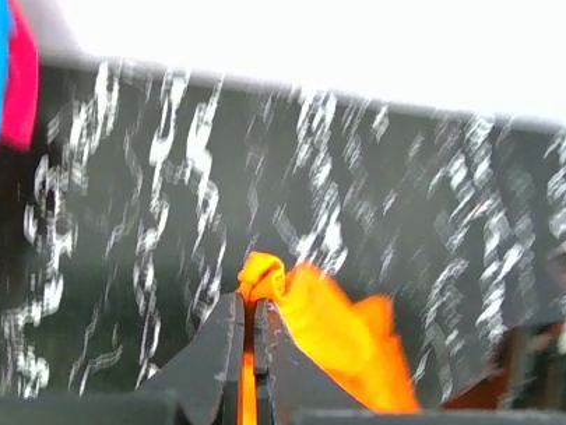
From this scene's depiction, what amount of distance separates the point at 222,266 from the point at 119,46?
25.5cm

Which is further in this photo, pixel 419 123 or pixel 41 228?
pixel 419 123

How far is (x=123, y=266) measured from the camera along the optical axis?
530mm

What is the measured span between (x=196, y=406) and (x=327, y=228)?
52.9cm

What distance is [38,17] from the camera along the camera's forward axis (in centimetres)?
52.7

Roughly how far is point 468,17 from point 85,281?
1.468 ft

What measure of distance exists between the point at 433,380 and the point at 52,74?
520mm

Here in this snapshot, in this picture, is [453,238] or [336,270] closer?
[336,270]

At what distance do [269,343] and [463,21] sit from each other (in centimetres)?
51.8

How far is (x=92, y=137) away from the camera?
0.569 m

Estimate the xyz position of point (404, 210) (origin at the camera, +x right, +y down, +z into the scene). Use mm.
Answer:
(138, -2, 630)

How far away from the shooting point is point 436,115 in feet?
2.261

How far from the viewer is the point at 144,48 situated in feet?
1.894

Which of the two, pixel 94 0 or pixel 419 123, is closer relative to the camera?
pixel 94 0

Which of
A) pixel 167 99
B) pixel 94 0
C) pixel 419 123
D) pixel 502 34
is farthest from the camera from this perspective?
pixel 419 123

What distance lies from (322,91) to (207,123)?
0.146m

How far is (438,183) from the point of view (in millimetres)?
654

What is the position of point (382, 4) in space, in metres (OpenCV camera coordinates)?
(0.092, -0.193, 0.521)

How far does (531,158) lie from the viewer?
702mm

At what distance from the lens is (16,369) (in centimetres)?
47.3

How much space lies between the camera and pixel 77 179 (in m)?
0.549

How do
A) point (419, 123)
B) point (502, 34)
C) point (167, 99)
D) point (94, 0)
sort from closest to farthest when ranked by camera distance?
1. point (94, 0)
2. point (502, 34)
3. point (167, 99)
4. point (419, 123)

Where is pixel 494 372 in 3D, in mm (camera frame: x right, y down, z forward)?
(149, 113, 384)
